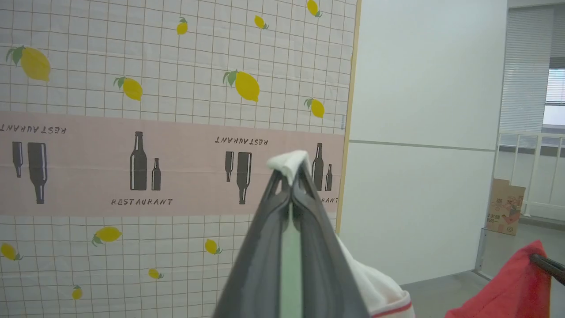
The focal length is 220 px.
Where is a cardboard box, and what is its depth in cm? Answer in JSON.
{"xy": [505, 207], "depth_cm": 210.7}
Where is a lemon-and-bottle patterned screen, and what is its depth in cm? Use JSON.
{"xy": [176, 132], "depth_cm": 64.9}
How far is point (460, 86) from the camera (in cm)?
120.6
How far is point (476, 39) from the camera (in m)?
1.214
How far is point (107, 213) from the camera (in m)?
0.618
